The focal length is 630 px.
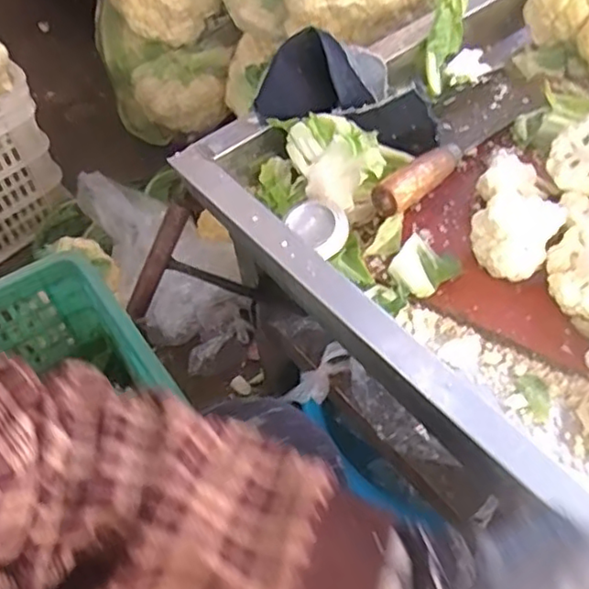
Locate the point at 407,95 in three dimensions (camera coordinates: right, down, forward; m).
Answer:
(0.094, -0.166, 0.542)

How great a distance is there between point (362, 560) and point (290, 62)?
1.457ft

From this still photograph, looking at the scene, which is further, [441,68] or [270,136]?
[441,68]

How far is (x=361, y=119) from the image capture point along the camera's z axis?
557 millimetres

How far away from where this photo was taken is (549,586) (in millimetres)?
256

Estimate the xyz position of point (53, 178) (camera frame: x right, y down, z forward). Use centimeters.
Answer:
(-40.5, -19.3, 105.9)

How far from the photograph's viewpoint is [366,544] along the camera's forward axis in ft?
0.90

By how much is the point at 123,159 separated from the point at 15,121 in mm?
300

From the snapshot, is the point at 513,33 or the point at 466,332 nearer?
the point at 466,332

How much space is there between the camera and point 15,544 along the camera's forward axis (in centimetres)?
26.2

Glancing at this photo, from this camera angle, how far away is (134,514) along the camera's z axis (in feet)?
0.88

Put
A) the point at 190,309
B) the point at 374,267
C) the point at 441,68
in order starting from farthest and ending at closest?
1. the point at 190,309
2. the point at 441,68
3. the point at 374,267

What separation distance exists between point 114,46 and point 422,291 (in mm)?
788

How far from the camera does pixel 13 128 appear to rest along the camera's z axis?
93.9 cm

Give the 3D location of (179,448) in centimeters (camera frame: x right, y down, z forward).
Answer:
(-5.2, 6.9, 27.9)

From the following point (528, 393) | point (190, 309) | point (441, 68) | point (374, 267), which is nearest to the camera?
point (528, 393)

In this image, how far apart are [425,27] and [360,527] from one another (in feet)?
1.72

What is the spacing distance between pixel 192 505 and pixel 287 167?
0.41m

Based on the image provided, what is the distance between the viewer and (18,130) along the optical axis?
3.116 feet

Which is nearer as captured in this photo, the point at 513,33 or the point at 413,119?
the point at 413,119

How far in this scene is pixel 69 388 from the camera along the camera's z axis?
29.6cm

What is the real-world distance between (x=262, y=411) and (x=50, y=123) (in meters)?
1.03

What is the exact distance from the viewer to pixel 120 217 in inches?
36.63
